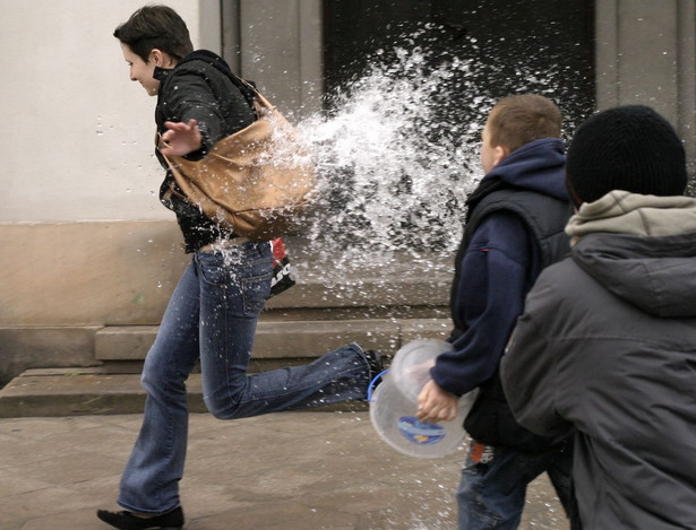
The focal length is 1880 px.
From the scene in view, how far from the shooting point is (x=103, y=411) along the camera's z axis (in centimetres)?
1163

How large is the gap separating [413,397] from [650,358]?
1.95 metres

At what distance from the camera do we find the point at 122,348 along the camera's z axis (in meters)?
12.4

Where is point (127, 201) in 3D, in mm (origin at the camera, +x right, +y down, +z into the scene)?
(-1541, -443, 13152)

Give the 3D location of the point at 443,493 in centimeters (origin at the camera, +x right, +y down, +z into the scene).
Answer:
(42, 102, 839)

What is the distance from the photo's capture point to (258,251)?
708cm

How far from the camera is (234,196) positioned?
673 centimetres

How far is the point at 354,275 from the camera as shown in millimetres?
13459

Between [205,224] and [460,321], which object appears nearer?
[460,321]

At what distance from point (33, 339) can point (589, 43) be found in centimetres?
495

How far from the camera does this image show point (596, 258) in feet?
11.4

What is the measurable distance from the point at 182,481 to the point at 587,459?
17.7 feet

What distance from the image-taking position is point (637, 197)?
353 centimetres

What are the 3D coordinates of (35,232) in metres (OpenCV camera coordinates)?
(-2.16, -0.23, 13.02)

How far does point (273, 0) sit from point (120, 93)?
63.5 inches

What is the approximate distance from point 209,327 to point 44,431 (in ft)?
14.1

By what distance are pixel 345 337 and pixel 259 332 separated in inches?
22.5

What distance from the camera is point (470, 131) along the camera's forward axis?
15.0 metres

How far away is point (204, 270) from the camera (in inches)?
272

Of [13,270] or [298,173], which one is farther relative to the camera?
[13,270]

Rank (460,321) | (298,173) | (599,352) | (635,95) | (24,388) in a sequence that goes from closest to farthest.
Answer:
(599,352) < (460,321) < (298,173) < (24,388) < (635,95)

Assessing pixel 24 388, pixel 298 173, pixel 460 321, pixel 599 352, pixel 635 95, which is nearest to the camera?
pixel 599 352

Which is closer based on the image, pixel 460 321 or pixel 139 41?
pixel 460 321
